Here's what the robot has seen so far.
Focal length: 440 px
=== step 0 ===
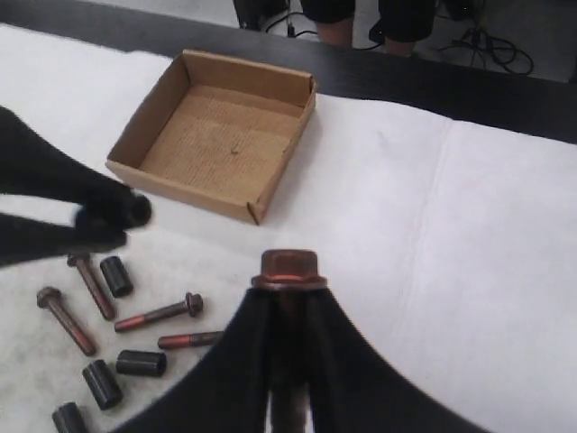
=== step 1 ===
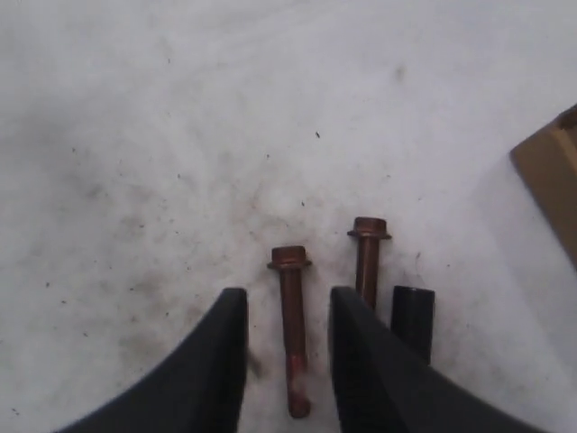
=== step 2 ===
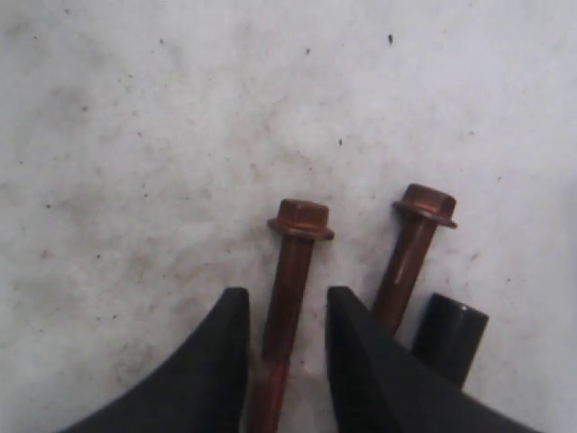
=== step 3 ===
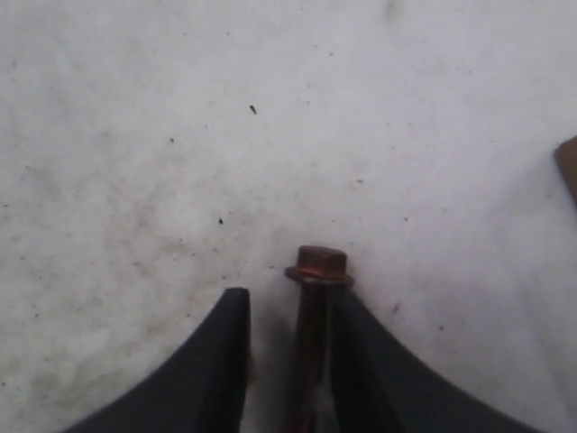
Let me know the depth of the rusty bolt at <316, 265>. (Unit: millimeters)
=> About 125 mm.
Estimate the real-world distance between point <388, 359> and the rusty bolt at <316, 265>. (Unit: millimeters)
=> About 46 mm.
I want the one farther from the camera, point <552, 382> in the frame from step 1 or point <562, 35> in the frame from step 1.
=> Point <562, 35> in the frame from step 1.
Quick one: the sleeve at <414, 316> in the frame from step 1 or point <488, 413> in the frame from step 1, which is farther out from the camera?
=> The sleeve at <414, 316> in the frame from step 1.
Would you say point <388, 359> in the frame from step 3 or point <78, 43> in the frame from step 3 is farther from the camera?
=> Point <78, 43> in the frame from step 3.
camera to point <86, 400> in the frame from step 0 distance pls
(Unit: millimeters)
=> About 349 mm.
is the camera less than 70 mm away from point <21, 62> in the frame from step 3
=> No.
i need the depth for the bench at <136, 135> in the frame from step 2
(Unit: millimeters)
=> About 132 mm.
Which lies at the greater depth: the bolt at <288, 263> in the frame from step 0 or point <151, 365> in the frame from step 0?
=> Point <151, 365> in the frame from step 0.
